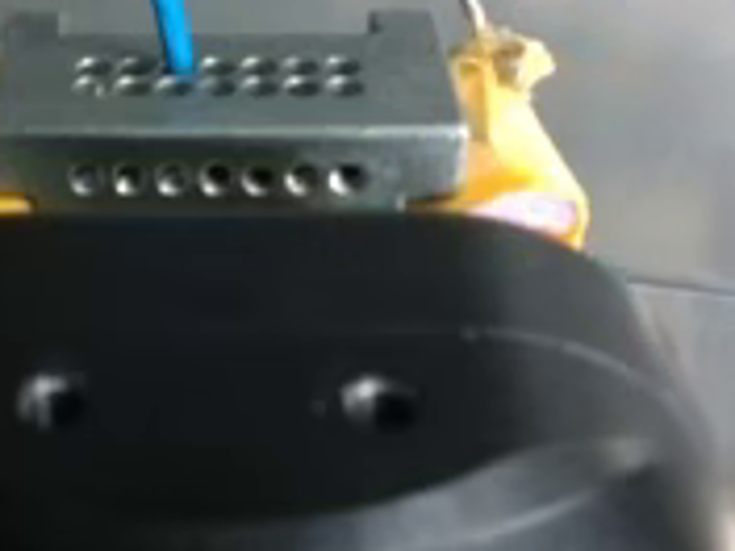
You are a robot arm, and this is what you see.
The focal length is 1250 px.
The z-distance from the camera to the connector at pixel (x=210, y=98) is 12.4 centimeters.
From where the picture was taken, the point at (x=390, y=85) is about 12.7 centimeters away.
From the camera's viewpoint, the farther of the point at (x=144, y=102) and the point at (x=557, y=81) is the point at (x=557, y=81).
The point at (x=340, y=135) sits 12.0 centimeters from the camera.
The range from the camera to the point at (x=661, y=60) is 28.4 centimeters.
The point at (x=352, y=139) appears at a camera distance of 12.0 centimeters.
The camera depth at the point at (x=185, y=89) is 12.6 centimeters.
Between the point at (x=390, y=85) and the connector at pixel (x=210, y=98), the distance is 1.8 centimeters.
